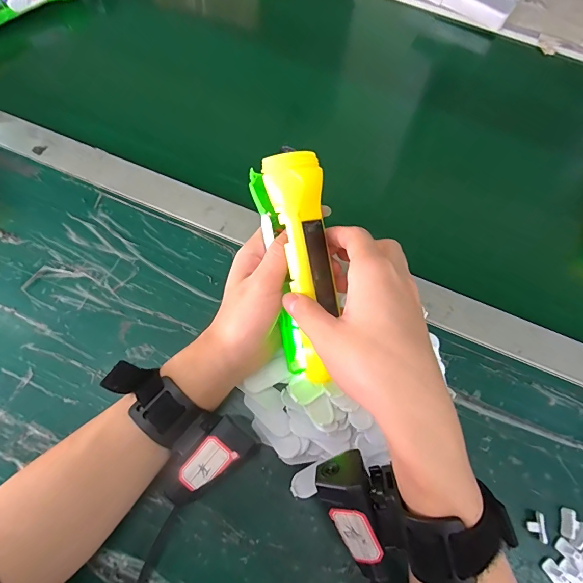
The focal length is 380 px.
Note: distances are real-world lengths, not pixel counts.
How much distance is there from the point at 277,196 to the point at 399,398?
0.502 ft

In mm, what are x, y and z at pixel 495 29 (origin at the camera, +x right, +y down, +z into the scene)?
(276, -355, 513)

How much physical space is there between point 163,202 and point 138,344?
145 millimetres

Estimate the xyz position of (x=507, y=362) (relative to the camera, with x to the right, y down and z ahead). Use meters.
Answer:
(0.195, 0.064, 0.340)

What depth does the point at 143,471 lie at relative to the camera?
26.7 centimetres

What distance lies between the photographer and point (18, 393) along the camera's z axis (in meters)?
0.32

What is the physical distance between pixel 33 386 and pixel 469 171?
2.281 ft

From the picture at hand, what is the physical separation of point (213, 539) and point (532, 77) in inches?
29.07

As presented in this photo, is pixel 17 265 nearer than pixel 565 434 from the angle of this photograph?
No

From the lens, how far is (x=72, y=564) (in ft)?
0.83

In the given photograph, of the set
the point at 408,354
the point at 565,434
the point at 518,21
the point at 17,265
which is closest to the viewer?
the point at 408,354

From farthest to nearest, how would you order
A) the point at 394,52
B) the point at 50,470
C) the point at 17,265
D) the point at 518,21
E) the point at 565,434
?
the point at 394,52, the point at 518,21, the point at 17,265, the point at 565,434, the point at 50,470

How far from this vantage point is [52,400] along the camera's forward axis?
1.034 feet

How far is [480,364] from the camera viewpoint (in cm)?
33.8

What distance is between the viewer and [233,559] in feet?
0.93

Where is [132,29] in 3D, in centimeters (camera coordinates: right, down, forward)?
(-23.1, -38.1, 55.0)

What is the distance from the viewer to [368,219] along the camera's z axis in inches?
30.60

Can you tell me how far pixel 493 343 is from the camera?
34.6 cm

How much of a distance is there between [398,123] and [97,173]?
1.628ft

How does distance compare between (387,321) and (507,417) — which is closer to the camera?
(387,321)

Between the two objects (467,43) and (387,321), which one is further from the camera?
(467,43)

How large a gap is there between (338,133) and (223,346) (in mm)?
513

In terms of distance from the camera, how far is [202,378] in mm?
271
